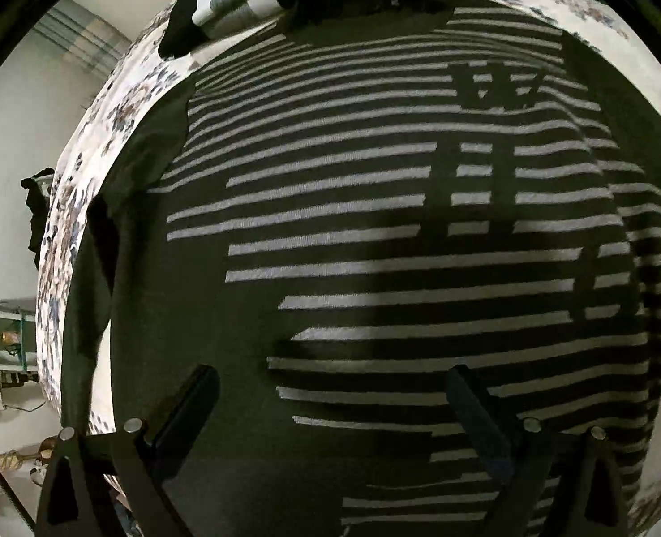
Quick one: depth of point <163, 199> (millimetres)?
~229 mm.
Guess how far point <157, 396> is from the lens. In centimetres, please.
~18.6 cm.
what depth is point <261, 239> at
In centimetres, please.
~18.6 cm.
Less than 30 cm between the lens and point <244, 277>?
Yes.
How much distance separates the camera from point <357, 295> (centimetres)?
~16.0 cm.
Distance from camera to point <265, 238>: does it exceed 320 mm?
No.
